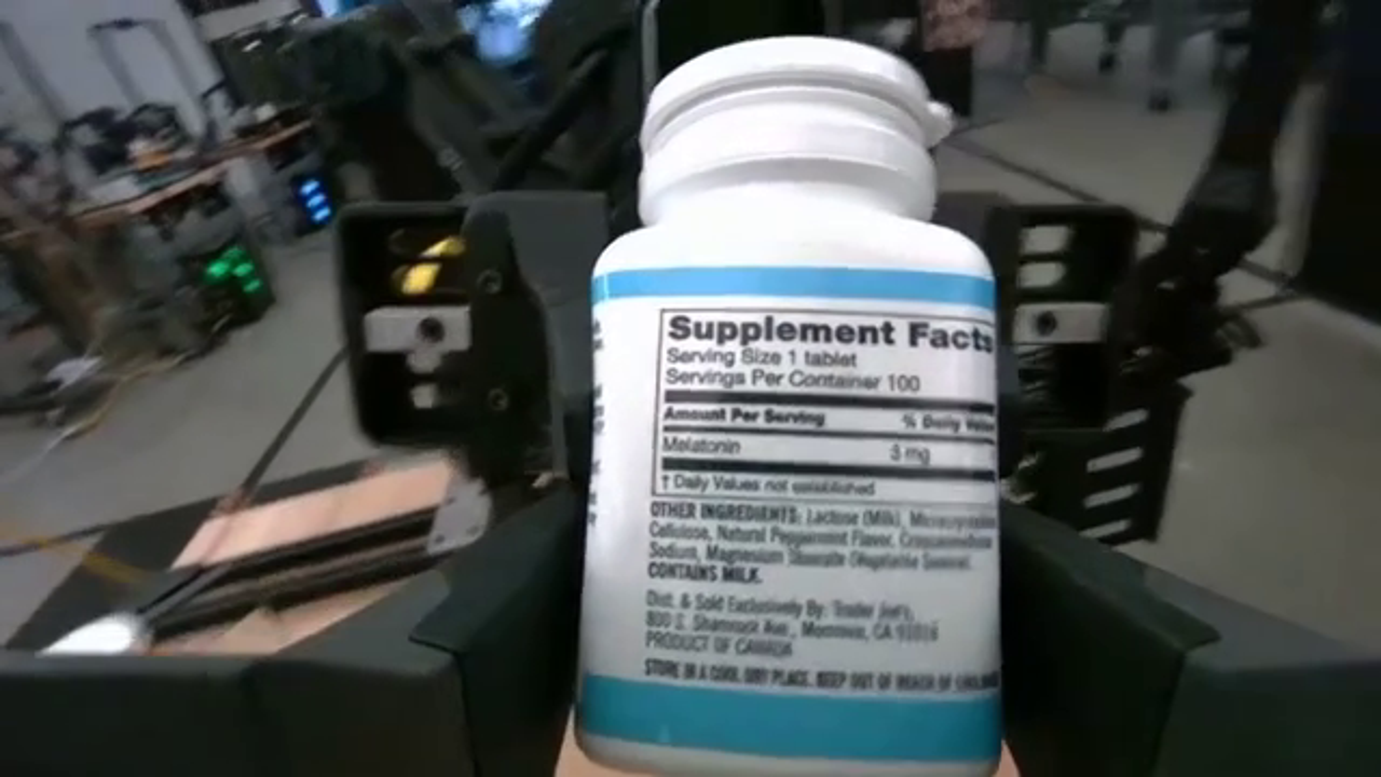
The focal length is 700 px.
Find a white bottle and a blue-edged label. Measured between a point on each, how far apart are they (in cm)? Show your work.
White bottle: pixel (788, 622), depth: about 7.4 cm
Blue-edged label: pixel (678, 281), depth: about 8.0 cm
Difference in the image plane: about 3.9 cm
Depth difference = 8.0 - 7.4 = 0.6 cm
Total distance = sqrt(difference in the image plane^2 + depth difference^2) = sqrt(3.9^2 + 0.6^2) = 3.9 cm
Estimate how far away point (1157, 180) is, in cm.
334.6
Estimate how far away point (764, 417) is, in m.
0.077
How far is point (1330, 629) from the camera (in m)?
1.287
